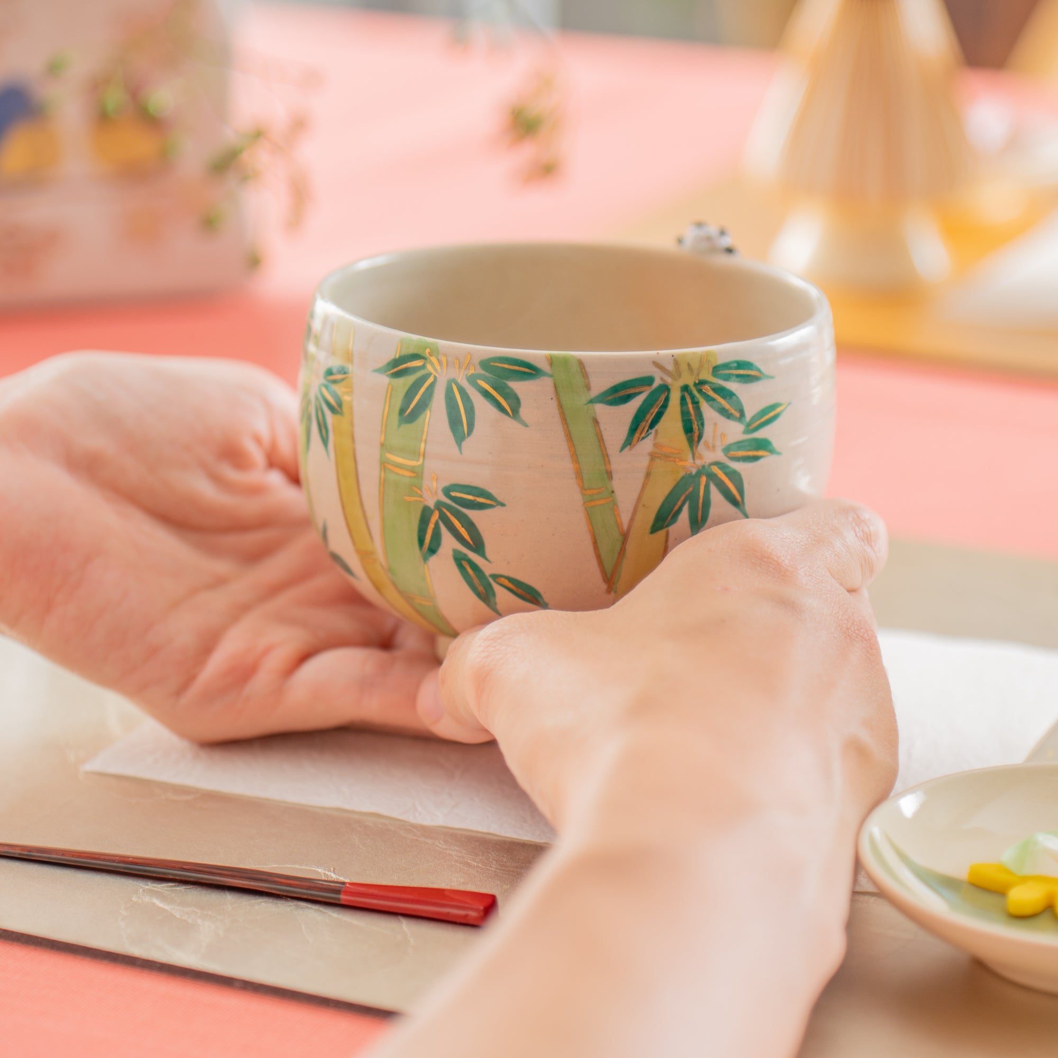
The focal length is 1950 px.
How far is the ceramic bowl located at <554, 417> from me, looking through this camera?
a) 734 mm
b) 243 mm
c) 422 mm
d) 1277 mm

c

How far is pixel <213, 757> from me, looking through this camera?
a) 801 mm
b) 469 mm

b

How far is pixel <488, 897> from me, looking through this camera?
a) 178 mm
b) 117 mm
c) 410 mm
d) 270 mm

c

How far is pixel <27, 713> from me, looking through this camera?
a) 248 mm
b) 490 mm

b

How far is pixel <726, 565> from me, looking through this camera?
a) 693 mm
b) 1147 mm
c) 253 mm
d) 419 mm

d

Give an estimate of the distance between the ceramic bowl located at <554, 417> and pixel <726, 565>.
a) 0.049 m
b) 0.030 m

a

